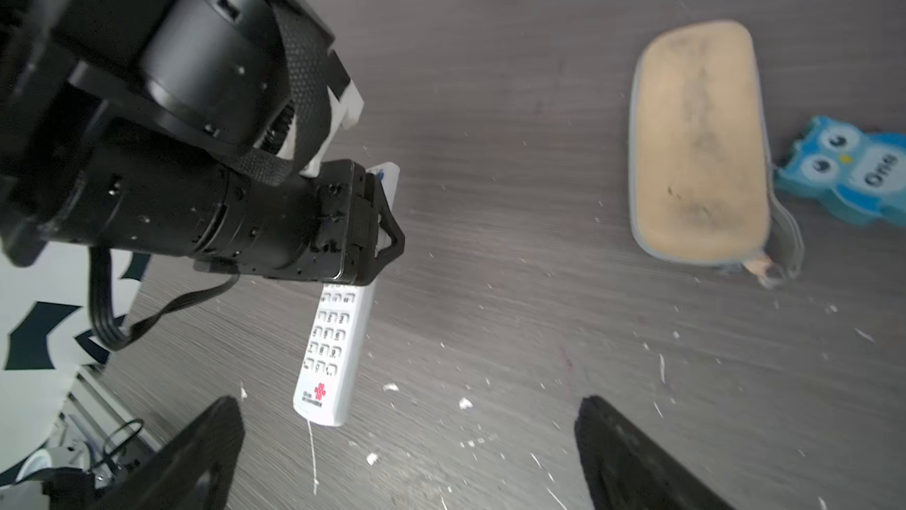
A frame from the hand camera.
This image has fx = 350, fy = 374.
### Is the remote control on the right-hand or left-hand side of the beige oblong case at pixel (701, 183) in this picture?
Left

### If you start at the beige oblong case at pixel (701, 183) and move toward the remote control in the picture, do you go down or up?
Down

